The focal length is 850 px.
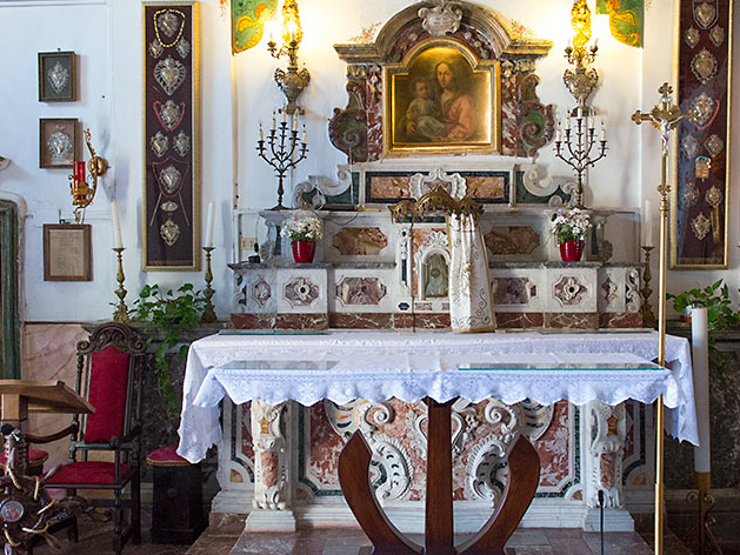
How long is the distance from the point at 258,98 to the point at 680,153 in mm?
3275

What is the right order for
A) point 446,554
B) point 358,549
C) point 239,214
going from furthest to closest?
point 239,214 > point 358,549 > point 446,554

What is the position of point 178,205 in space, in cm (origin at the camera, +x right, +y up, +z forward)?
(-146, 55, 674)

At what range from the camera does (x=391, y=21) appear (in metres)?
6.39

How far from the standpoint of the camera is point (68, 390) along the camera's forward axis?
150 inches

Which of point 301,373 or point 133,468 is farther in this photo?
point 133,468

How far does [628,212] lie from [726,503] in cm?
232

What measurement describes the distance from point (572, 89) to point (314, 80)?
1964 millimetres

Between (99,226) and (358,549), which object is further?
(99,226)

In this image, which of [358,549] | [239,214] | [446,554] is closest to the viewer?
[446,554]

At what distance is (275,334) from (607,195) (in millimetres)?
2718

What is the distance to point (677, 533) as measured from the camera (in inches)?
239

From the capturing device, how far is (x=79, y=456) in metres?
6.79

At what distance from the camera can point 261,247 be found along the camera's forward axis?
643 centimetres

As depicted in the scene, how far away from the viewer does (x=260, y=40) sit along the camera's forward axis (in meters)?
6.65

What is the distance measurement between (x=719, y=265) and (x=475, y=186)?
1969 millimetres

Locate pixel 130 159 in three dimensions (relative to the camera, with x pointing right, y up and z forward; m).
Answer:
(-1.85, 0.92, 6.86)

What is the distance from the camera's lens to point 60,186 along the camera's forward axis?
6.97 meters

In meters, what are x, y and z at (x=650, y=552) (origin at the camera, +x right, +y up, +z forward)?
(1.71, -1.68, 5.04)

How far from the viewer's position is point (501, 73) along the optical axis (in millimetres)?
6419

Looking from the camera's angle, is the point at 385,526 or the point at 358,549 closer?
the point at 385,526

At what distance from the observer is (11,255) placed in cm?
699

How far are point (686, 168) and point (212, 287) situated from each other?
3763mm
